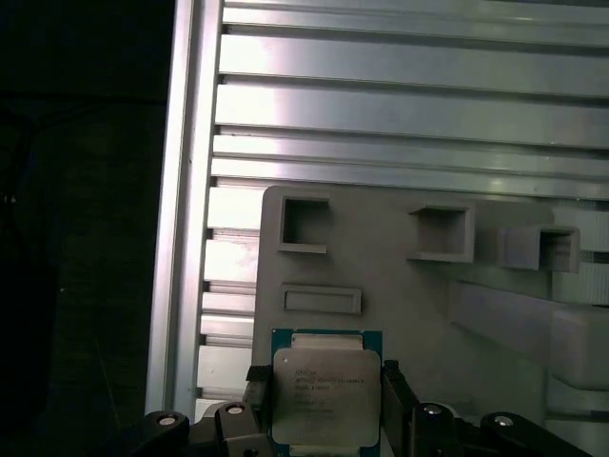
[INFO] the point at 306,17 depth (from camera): 11.5 inches.
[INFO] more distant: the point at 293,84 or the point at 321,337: The point at 293,84.
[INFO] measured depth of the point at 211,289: 11.3 inches.
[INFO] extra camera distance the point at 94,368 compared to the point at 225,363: 32.4 inches.
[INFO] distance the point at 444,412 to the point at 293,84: 9.9 inches.
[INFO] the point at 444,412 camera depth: 4.3 inches.
